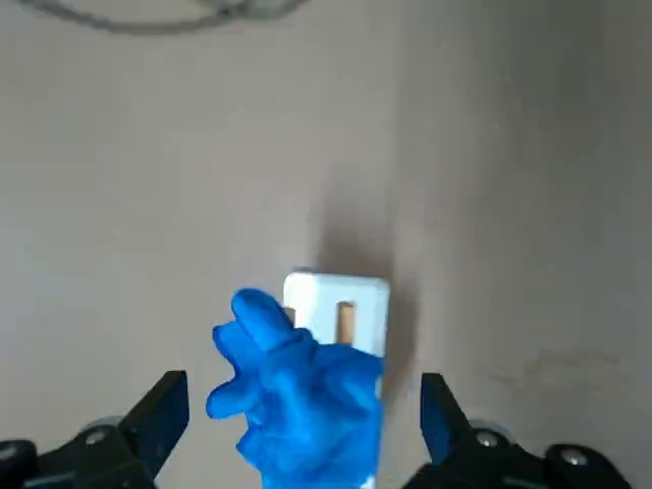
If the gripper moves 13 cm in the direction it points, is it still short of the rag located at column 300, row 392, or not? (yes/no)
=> no
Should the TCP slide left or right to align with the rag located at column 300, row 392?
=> left
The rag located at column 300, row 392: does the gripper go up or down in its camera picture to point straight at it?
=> down
